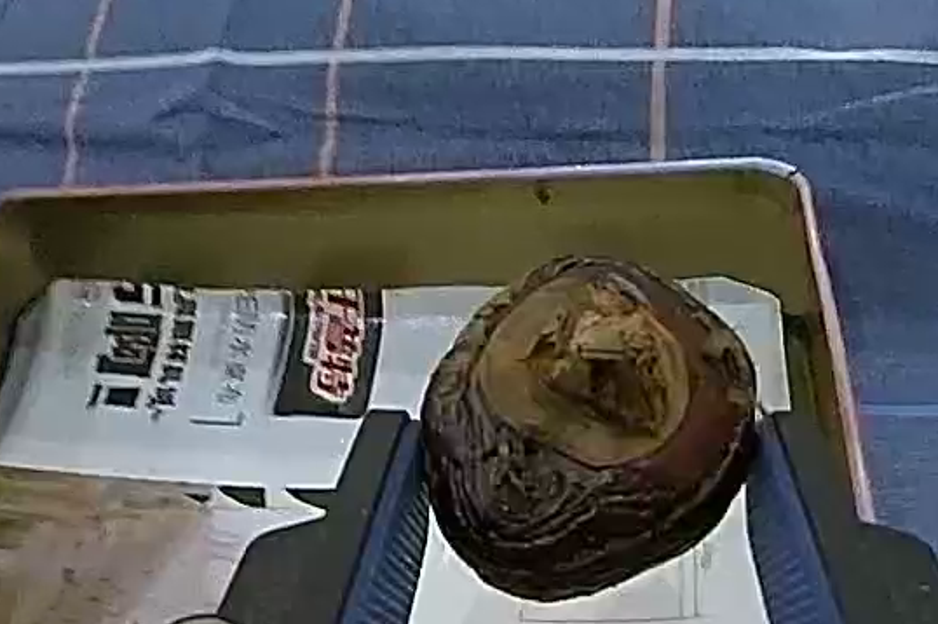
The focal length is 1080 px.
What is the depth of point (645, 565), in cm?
11.0
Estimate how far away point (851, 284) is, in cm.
24.7
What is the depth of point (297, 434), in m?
0.233
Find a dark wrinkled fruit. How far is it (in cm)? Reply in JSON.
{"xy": [586, 448], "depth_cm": 10.9}
